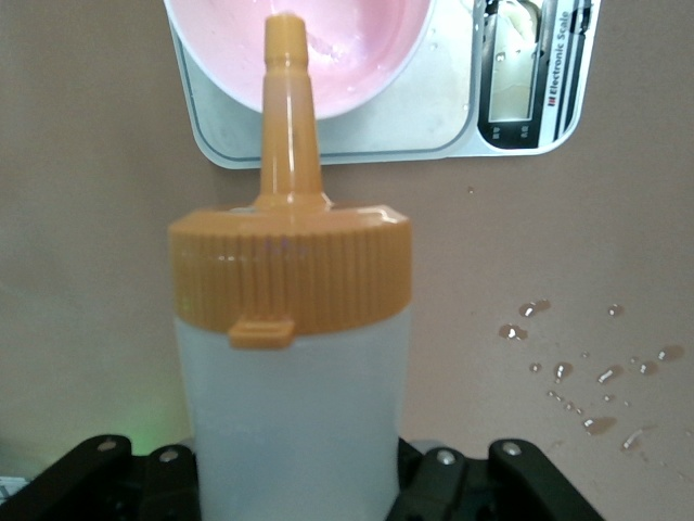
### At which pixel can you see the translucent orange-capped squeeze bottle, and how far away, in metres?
(291, 358), 0.074m

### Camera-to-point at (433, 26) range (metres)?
0.188

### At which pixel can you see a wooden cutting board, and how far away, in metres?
Not in this picture.

